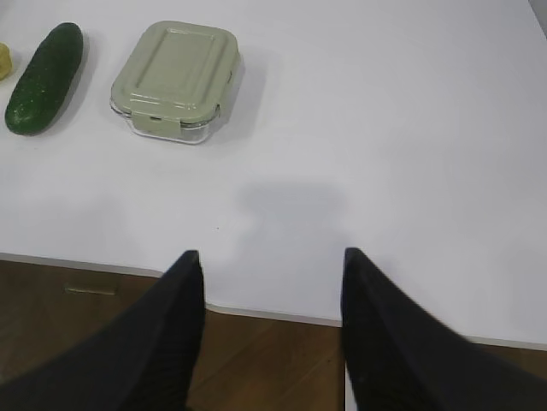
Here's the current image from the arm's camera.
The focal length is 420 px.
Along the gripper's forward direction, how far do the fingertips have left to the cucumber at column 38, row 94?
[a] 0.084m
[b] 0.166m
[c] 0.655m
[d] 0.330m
[d]
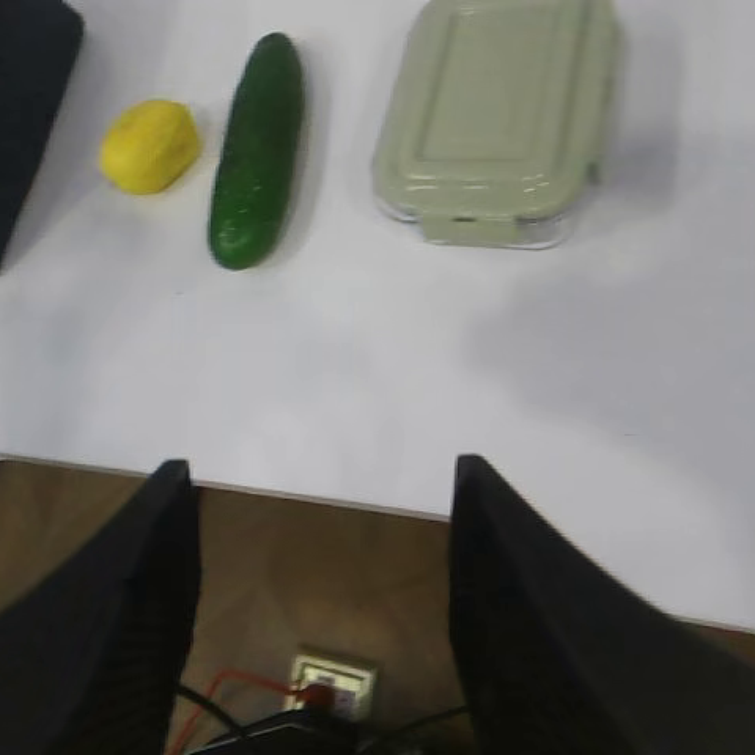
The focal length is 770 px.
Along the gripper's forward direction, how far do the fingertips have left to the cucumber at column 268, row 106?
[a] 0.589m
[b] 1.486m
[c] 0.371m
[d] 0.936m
[c]
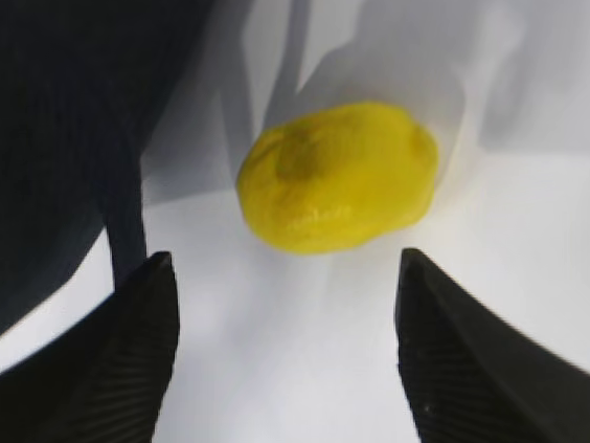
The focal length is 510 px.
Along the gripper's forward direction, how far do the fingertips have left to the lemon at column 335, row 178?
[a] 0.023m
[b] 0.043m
[b]
